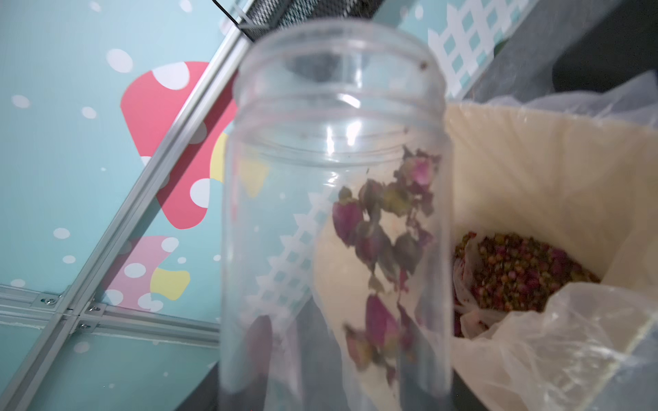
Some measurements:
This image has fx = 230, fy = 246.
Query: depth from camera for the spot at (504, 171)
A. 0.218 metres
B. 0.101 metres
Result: A
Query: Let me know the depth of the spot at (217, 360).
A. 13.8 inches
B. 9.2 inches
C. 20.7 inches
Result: C
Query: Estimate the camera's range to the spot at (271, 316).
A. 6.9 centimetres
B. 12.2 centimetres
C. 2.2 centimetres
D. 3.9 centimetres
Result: A
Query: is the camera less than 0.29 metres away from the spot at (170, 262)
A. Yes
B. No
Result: B
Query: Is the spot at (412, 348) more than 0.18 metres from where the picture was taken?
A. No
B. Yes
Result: A
